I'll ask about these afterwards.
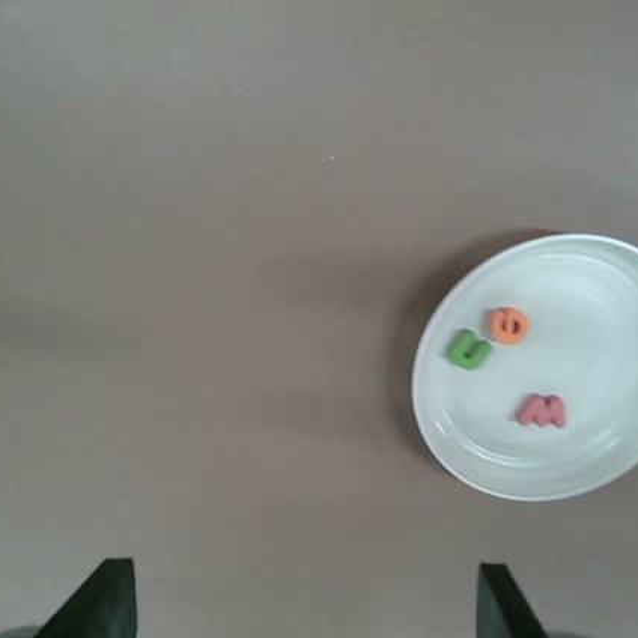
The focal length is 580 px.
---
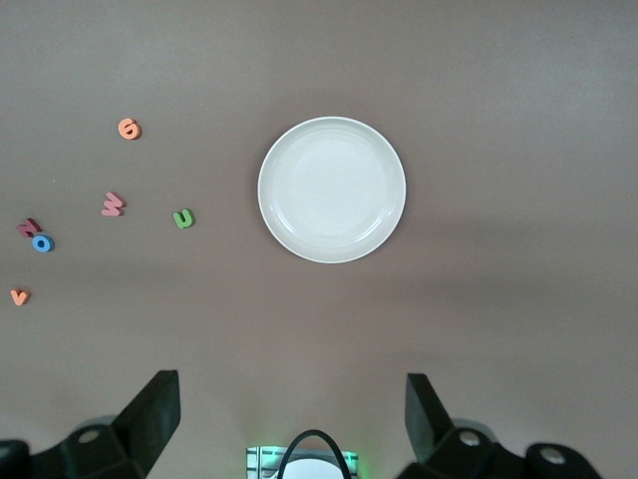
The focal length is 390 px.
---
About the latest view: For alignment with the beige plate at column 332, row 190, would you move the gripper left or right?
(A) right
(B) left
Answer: A
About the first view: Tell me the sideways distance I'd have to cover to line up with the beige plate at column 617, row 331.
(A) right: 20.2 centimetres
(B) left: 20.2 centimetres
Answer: A
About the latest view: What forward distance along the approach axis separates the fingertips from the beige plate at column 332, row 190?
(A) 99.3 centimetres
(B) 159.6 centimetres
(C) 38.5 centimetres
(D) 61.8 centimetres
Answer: C
